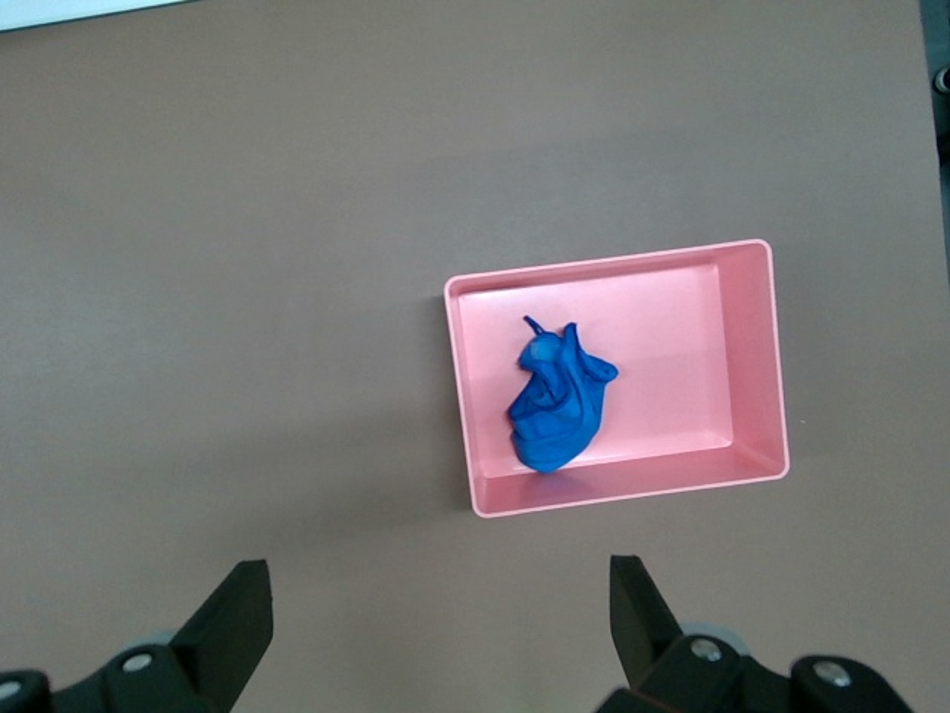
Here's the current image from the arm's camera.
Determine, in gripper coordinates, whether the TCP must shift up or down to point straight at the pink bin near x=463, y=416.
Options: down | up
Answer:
down
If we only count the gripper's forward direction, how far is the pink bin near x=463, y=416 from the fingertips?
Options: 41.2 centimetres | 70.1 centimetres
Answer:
41.2 centimetres
